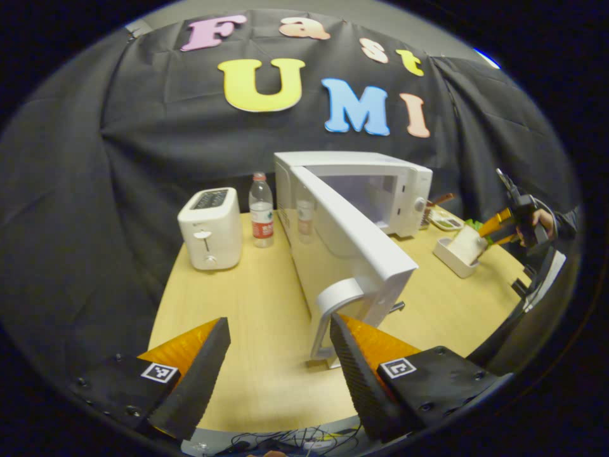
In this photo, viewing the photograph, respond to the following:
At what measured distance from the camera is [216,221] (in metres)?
0.419

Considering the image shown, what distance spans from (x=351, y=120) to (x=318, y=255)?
32.80 inches

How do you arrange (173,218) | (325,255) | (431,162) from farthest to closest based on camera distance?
(431,162) > (173,218) > (325,255)

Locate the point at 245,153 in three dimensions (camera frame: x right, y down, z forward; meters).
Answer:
(-0.219, -0.326, 0.703)

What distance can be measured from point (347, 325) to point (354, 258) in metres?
0.069

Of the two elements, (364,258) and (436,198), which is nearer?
(364,258)

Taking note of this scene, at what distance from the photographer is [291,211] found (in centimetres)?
48.8

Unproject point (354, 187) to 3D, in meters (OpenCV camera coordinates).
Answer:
(0.191, -0.173, 0.731)

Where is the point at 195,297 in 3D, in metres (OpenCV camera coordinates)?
(-0.248, 0.183, 0.396)

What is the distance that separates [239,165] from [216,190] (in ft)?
0.679

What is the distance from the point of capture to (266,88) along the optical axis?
2.059ft

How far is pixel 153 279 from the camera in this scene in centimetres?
80.8

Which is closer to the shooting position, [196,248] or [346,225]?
[346,225]

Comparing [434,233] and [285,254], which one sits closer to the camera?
[285,254]

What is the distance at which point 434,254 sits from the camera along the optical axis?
58.8 centimetres

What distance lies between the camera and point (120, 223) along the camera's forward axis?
57.3cm

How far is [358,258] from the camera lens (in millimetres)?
167

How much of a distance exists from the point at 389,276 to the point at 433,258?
23.02 inches

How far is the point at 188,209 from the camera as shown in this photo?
16.91 inches

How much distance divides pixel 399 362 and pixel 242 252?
0.557 meters

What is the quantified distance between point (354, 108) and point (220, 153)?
654mm

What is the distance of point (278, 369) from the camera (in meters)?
0.263

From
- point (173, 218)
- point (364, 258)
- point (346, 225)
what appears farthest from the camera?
point (173, 218)
